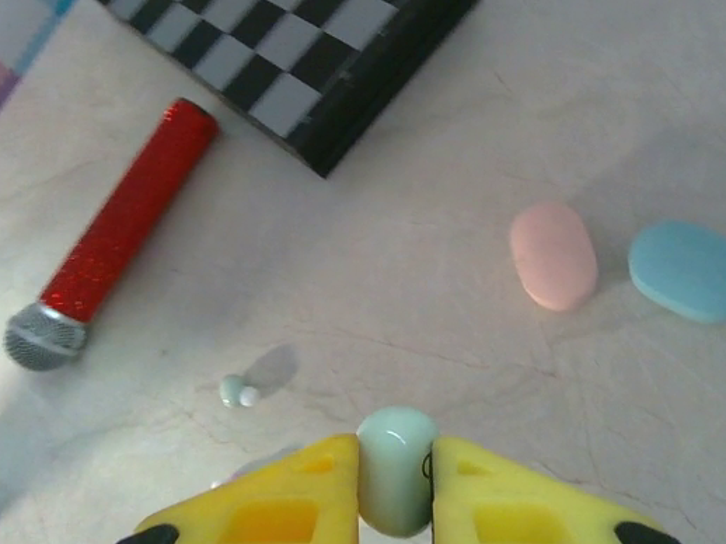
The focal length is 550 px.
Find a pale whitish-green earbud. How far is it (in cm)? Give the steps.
Location: (395, 436)
Opposite edges: (398, 407), (398, 536)
Size in pixels = 536 - 407 = 129 px
True size ≈ 2.0 cm
Distance from the camera = focal length * true size / size in pixels = 550 * 2.0 / 129 = 8.5 cm
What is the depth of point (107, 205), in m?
0.414
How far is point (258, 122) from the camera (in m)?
0.388
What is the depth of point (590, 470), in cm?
27.3
